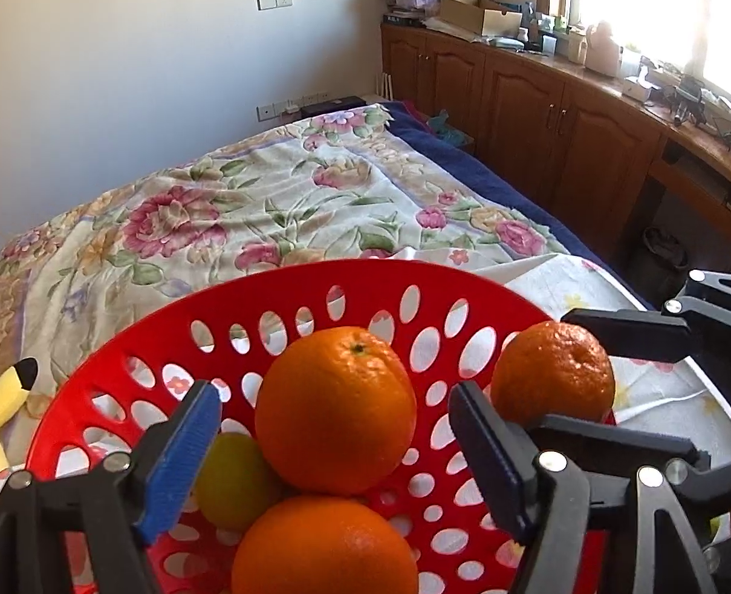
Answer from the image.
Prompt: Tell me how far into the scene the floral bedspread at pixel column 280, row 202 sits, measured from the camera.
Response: 86.8 cm

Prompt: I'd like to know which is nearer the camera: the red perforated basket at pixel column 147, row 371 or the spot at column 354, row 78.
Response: the red perforated basket at pixel column 147, row 371

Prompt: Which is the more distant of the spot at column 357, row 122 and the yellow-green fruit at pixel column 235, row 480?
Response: the spot at column 357, row 122

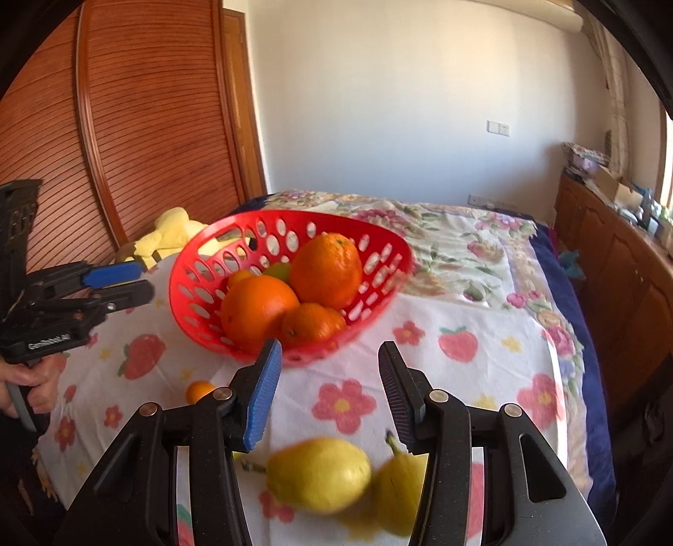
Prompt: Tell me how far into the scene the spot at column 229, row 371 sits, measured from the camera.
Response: 24.9 cm

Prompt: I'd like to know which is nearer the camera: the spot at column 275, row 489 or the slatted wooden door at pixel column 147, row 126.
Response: the spot at column 275, row 489

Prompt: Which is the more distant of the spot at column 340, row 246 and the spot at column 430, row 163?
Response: the spot at column 430, row 163

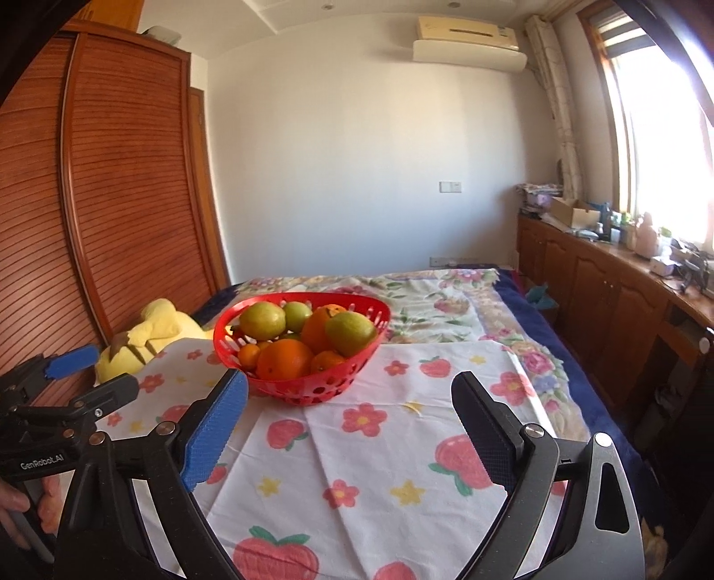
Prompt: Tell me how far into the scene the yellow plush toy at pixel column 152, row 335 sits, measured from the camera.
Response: 64.1 cm

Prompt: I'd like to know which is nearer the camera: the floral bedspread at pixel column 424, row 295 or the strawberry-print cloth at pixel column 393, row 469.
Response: the strawberry-print cloth

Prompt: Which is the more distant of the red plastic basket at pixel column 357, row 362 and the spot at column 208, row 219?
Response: the spot at column 208, row 219

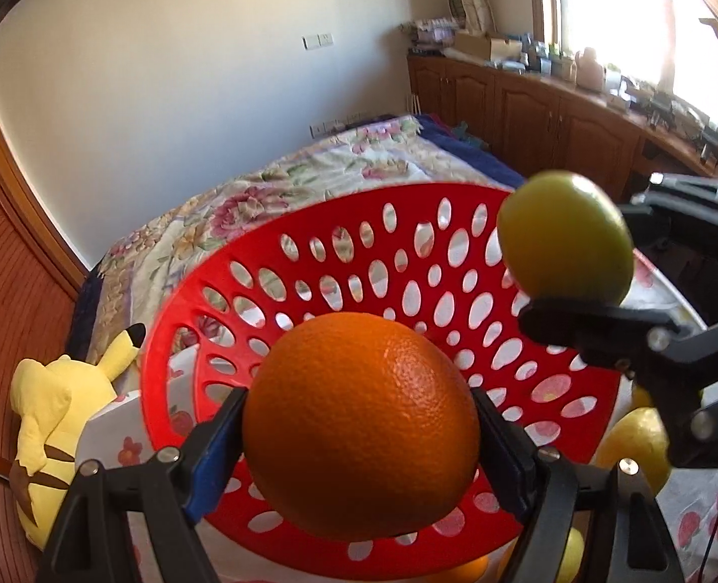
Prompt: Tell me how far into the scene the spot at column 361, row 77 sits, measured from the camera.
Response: 164.6 cm

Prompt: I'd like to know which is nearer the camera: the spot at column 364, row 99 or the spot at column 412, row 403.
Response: the spot at column 412, row 403

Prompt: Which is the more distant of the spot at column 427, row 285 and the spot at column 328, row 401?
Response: the spot at column 427, row 285

